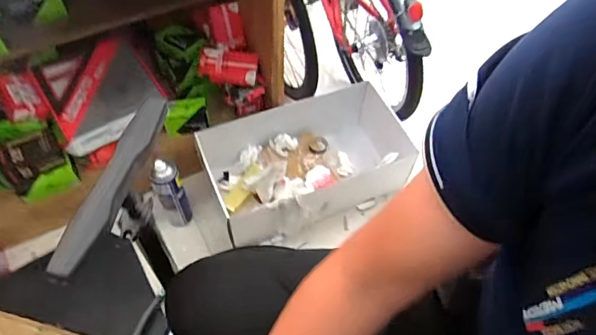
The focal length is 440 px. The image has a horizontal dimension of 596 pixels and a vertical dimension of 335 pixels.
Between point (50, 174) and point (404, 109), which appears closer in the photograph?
point (50, 174)

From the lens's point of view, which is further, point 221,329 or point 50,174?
point 50,174

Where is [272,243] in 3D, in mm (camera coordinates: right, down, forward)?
(-64, 195, 1120)

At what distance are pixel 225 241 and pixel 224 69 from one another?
0.455 metres

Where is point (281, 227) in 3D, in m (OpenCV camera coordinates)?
(-0.039, 0.144, 1.060)

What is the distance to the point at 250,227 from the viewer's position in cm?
106.3

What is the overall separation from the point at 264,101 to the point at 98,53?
44.5 centimetres

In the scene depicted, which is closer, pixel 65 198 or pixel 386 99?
pixel 65 198

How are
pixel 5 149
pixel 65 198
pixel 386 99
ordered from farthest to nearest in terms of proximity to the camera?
pixel 386 99, pixel 65 198, pixel 5 149

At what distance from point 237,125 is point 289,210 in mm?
292

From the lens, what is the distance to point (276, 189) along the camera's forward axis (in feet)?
3.789

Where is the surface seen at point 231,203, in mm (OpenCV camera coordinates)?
(-177, 95, 1160)

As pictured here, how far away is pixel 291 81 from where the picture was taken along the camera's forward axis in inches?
52.51

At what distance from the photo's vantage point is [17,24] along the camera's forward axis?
3.202 feet

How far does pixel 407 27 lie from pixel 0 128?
0.972 meters

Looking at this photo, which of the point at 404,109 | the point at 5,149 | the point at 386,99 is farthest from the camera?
the point at 386,99

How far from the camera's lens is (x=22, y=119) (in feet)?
3.373

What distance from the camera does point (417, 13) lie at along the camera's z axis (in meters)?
0.974

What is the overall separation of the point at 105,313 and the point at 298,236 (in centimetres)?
51.4

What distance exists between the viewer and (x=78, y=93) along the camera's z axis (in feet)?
3.530

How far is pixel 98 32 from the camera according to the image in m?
1.075

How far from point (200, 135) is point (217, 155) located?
0.101m

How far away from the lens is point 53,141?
104.6 cm
